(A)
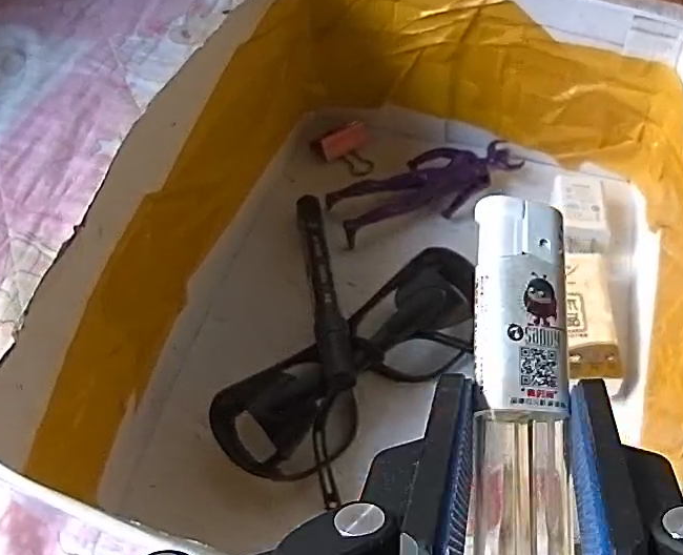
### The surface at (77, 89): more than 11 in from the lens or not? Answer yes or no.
Yes.

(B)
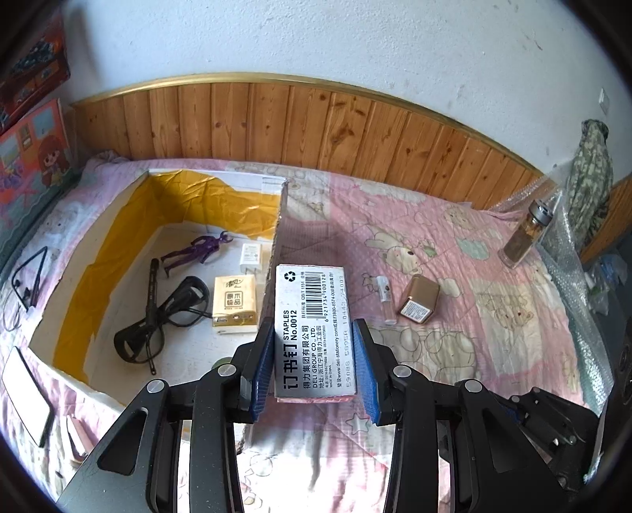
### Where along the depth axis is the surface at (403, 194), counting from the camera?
22.7 in.

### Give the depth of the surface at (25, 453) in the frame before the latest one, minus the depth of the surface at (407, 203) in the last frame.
-13.9 in.

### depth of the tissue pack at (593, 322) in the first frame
11.3 in.

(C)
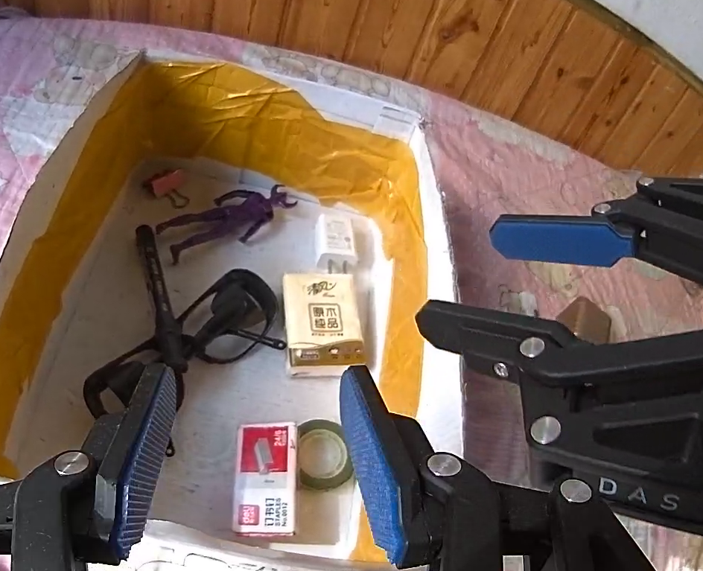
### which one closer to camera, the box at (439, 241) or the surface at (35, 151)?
The box at (439, 241).

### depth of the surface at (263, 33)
21.0 in.

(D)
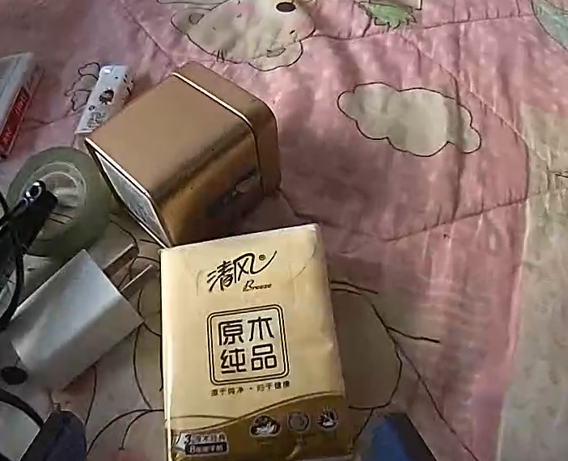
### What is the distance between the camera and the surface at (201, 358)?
5.5 in.

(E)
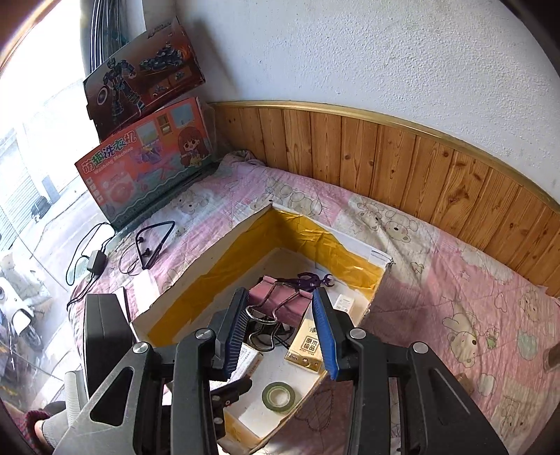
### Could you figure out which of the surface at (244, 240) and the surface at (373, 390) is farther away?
The surface at (244, 240).

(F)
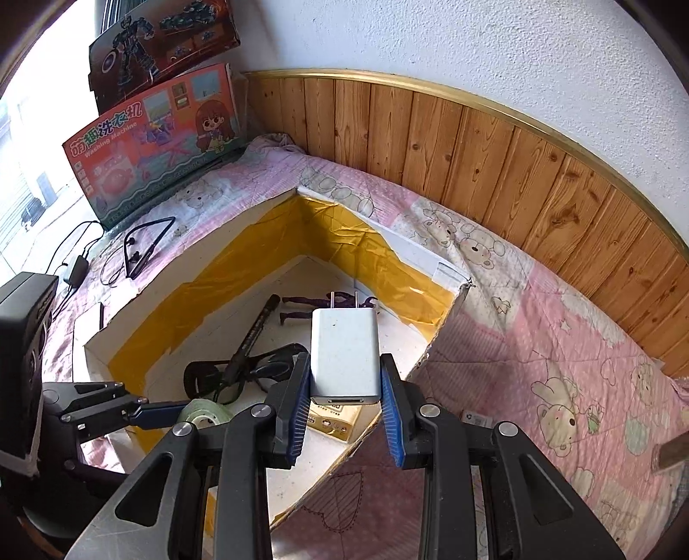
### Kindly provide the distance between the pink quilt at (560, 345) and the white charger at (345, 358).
14.6 in.

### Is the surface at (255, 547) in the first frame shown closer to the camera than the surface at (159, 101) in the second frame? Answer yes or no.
Yes.

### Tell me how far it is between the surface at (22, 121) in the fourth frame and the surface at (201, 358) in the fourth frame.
6.7 in.

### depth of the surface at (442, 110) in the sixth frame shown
13.6 in.

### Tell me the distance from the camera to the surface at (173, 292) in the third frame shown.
12.5 in.

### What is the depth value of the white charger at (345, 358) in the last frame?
4.4 in.

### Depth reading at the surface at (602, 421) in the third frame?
3.4 in.

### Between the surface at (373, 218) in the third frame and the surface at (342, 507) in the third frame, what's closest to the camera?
The surface at (342, 507) in the third frame.

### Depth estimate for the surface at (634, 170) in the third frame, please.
28.0 in.

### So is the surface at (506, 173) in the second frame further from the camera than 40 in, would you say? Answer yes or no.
No.

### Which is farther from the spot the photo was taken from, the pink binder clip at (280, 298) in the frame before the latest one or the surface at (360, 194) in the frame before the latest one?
The surface at (360, 194) in the frame before the latest one.

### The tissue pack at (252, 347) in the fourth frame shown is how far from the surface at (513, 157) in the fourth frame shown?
6.0 in.

